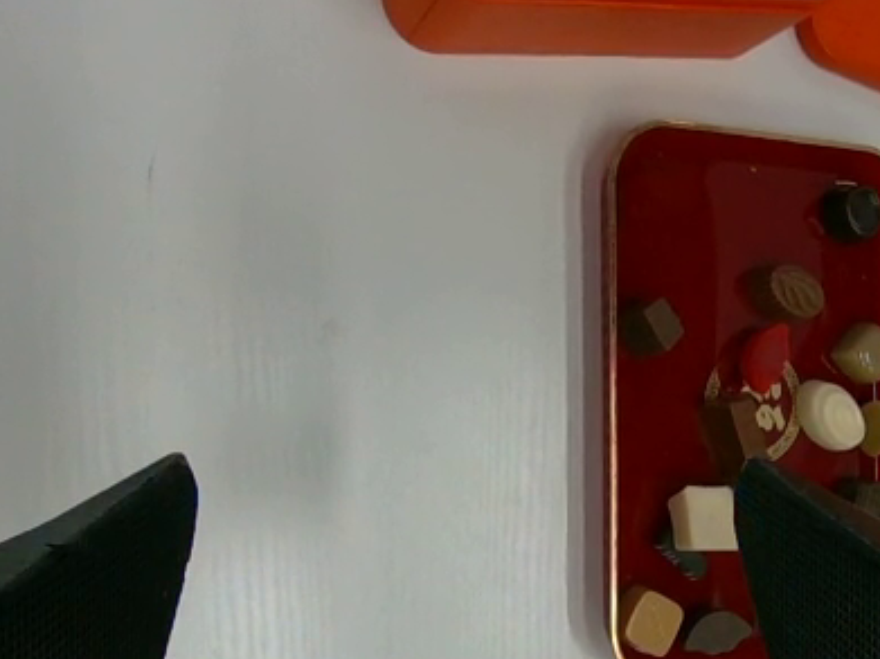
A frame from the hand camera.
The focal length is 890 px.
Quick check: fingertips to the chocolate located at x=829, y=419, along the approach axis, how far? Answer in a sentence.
In the gripper's forward direction, the gap from the tips to the chocolate located at x=829, y=419 measures 16.0 centimeters.

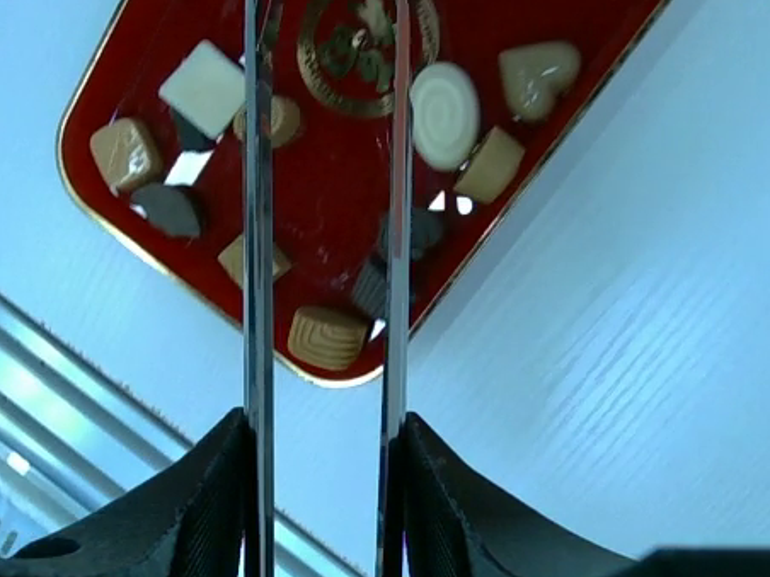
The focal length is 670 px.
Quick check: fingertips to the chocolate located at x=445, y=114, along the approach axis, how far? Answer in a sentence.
In the gripper's forward direction, the gap from the tips to the chocolate located at x=445, y=114 measures 13.6 centimeters.

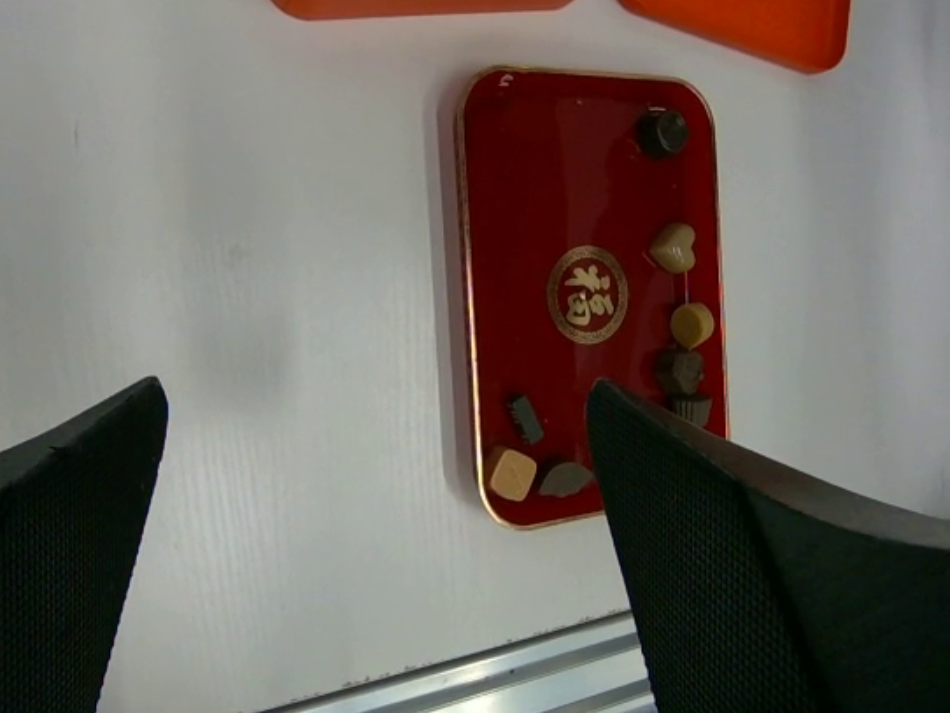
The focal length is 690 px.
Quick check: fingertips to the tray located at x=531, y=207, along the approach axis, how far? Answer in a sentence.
In the gripper's forward direction, the gap from the tips to the tray located at x=531, y=207 measures 20.2 centimeters.

